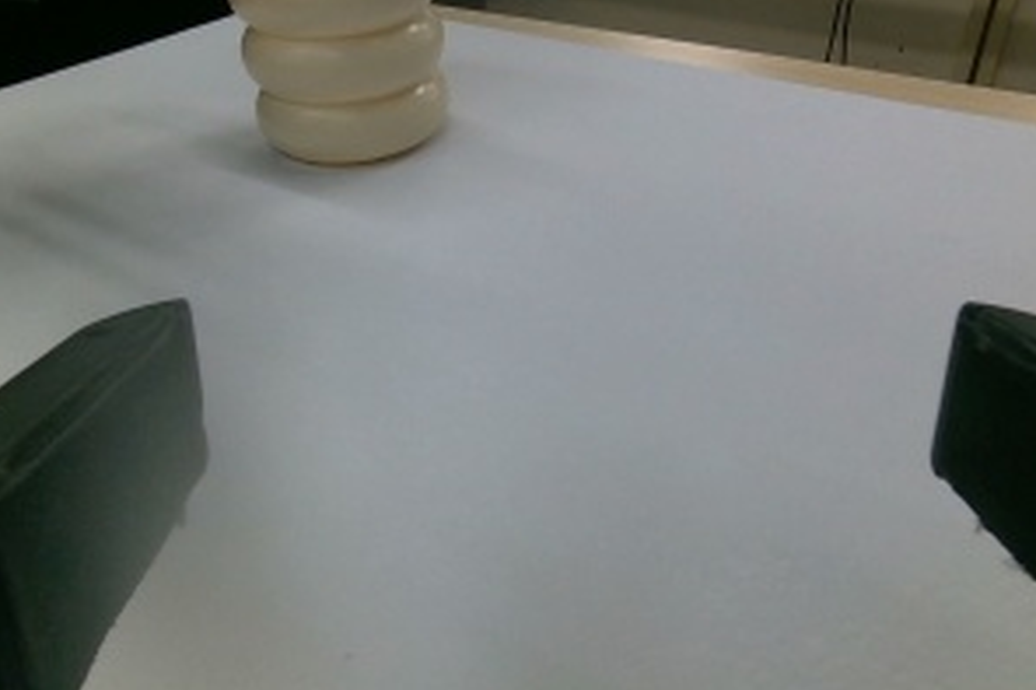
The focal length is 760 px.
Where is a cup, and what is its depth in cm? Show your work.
Pixel: (334, 1)
Endpoints: (242, 55), (441, 36)
Size in pixels = sqrt((441 - 242)^2 + (55 - 36)^2) = 200 px
Physical size ≈ 9.7 cm
Depth = focal length * physical size / size in pixels = 760 * 9.7 / 200 = 36.9 cm
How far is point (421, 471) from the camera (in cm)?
21.7
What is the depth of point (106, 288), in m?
0.304
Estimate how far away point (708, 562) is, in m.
0.186
